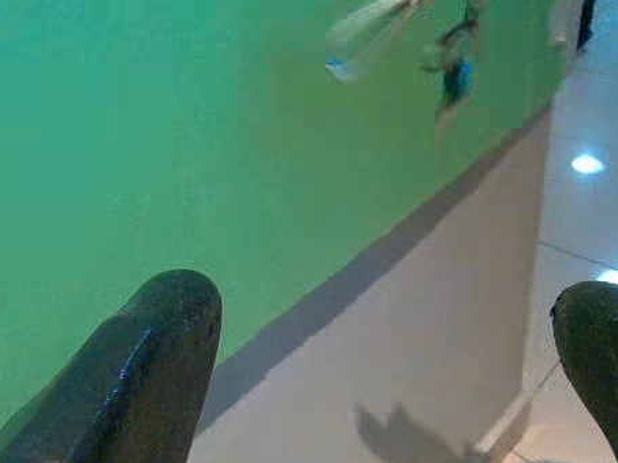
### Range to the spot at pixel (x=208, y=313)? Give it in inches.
It's about 3.7 inches away.

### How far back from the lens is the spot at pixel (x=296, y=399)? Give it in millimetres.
Its depth is about 468 millimetres.

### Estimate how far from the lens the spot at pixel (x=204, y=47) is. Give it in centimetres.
About 29.5 centimetres.

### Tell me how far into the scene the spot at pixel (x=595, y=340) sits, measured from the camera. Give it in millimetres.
The spot at pixel (x=595, y=340) sits about 85 millimetres away.

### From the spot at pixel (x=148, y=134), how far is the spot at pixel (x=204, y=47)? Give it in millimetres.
roughly 54 millimetres

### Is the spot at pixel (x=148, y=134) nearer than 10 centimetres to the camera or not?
no

